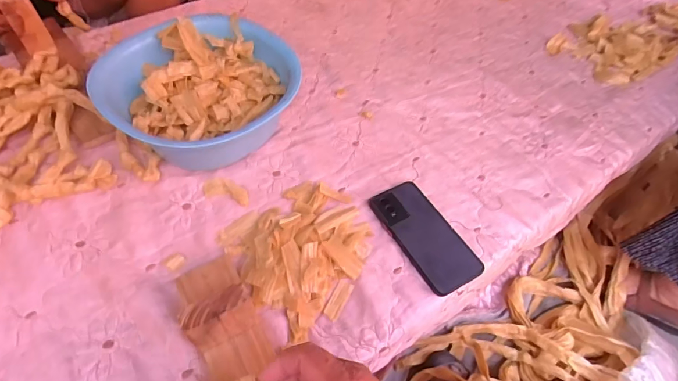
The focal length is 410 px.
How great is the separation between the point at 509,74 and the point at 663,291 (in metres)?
0.547

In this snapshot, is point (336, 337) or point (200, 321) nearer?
point (200, 321)

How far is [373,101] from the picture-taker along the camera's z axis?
70.0cm

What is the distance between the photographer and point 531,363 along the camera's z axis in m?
0.776

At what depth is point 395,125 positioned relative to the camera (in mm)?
674

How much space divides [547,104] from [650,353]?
48.5 centimetres

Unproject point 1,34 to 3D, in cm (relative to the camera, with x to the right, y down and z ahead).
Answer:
(-57.5, -26.6, 69.1)

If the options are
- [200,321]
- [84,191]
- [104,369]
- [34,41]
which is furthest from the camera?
[34,41]

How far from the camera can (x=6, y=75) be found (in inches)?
23.52

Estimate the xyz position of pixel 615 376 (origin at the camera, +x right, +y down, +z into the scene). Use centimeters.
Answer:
(49.5, 33.2, 72.6)

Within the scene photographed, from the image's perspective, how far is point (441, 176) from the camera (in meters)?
0.615

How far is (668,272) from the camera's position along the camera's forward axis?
2.527 ft

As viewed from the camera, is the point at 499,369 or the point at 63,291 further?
the point at 499,369

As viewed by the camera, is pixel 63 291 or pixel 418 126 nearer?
pixel 63 291

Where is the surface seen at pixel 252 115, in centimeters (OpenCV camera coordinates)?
(-12.2, -10.5, 56.8)

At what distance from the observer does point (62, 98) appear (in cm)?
57.7

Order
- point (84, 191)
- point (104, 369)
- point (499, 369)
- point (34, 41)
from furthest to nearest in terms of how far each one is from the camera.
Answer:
point (499, 369), point (34, 41), point (84, 191), point (104, 369)

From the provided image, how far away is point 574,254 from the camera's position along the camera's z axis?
921mm

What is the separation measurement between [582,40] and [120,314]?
97.5 centimetres

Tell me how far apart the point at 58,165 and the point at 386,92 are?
514 mm

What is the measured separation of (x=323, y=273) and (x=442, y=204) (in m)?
0.210

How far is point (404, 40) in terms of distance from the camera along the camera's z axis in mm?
815

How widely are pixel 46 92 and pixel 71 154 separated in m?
0.104
